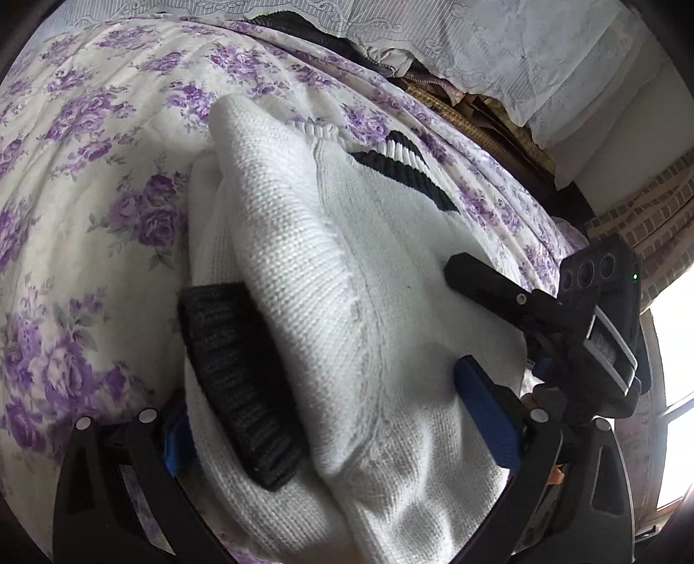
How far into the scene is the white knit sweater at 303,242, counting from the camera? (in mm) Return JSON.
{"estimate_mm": 71}
